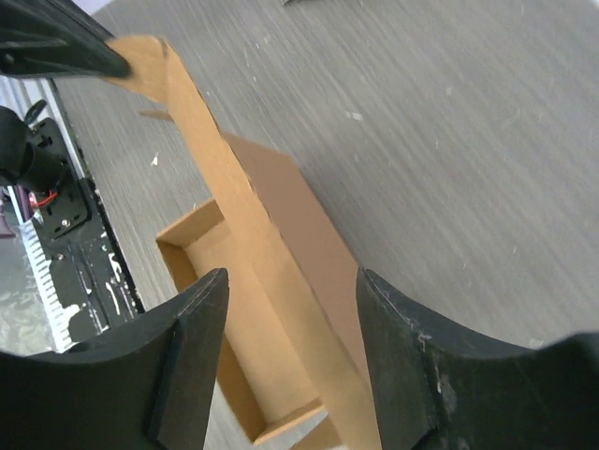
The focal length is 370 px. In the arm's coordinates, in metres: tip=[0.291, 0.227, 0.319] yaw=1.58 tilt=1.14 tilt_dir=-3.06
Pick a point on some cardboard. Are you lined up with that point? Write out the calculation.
Cardboard: pixel (275, 233)
Going straight down, the gripper lands at: (300, 283)
Offset right in the image ≈ -0.012 m
Offset up in the image ≈ 0.024 m
Image right, in the arm's axes = (cos(yaw), sin(yaw)) = (cos(1.58), sin(1.58)) = (-0.009, 1.000)
Image up, in the arm's axes = (-sin(yaw), cos(yaw)) = (-1.000, -0.009)
Move = offset right * image right + offset up * image up = -0.012 * (-0.009, 1.000) + 0.024 * (-1.000, -0.009) = (-0.024, -0.012) m
Target = tip + move = (0.291, 0.227) + (-0.024, -0.012) = (0.267, 0.215) m
Distance to move = sqrt((-0.024)^2 + (-0.012)^2) = 0.027 m
Lined up (within 0.02 m)? 0.027 >= 0.02, so no
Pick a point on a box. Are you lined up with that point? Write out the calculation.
Box: pixel (269, 391)
Going straight down, the gripper lands at: (300, 283)
Offset right in the image ≈ -0.077 m
Offset up in the image ≈ -0.094 m
Image right, in the arm's axes = (cos(yaw), sin(yaw)) = (cos(1.58), sin(1.58)) = (-0.009, 1.000)
Image up, in the arm's axes = (-sin(yaw), cos(yaw)) = (-1.000, -0.009)
Move = offset right * image right + offset up * image up = -0.077 * (-0.009, 1.000) + (-0.094) * (-1.000, -0.009) = (0.095, -0.076) m
Target = tip + move = (0.291, 0.227) + (0.095, -0.076) = (0.386, 0.151) m
Distance to move = sqrt(0.095^2 + (-0.076)^2) = 0.122 m
Lined up (within 0.02 m)? 0.122 >= 0.02, so no
